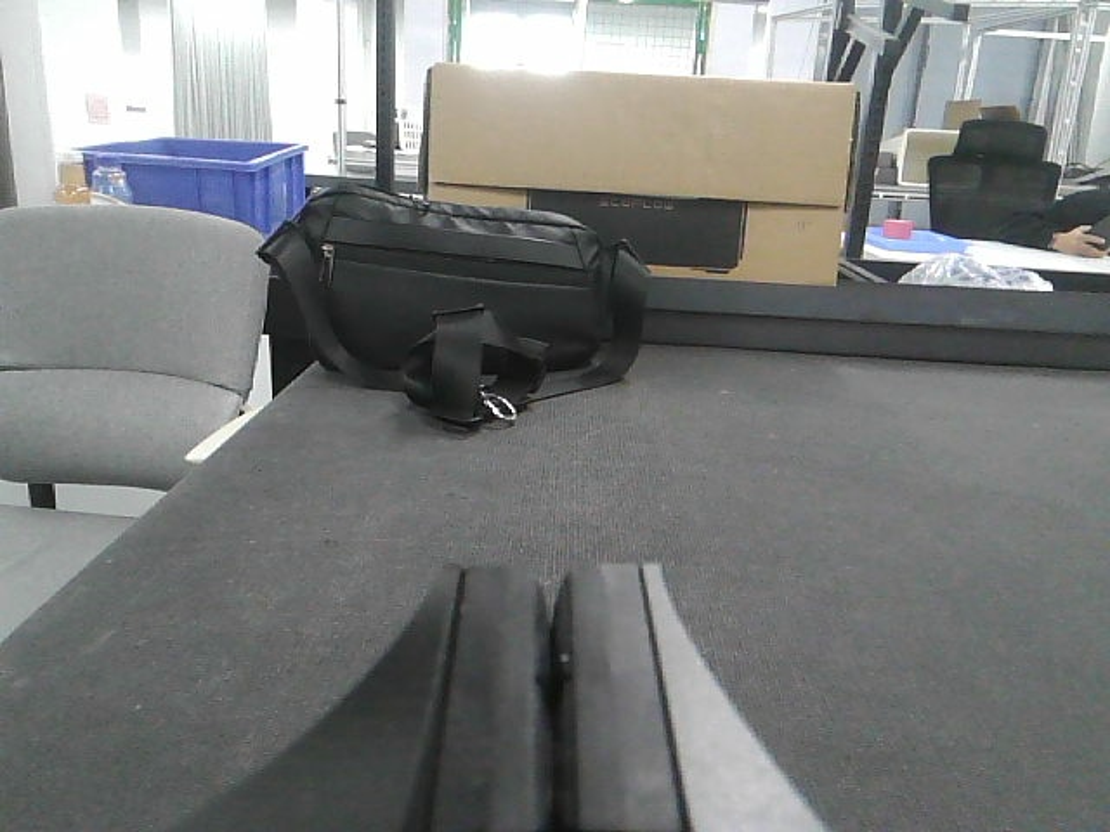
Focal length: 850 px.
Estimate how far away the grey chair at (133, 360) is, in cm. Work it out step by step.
True size: about 39.1 cm
Opposite edges: (133, 207), (133, 486)
Size in the image = 486 - 207 = 279 px
Depth = focal length * true size / size in the image = 850 * 39.1 / 279 = 119.1 cm
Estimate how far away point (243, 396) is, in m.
1.18
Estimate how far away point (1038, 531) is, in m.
0.53
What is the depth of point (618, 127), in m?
0.90
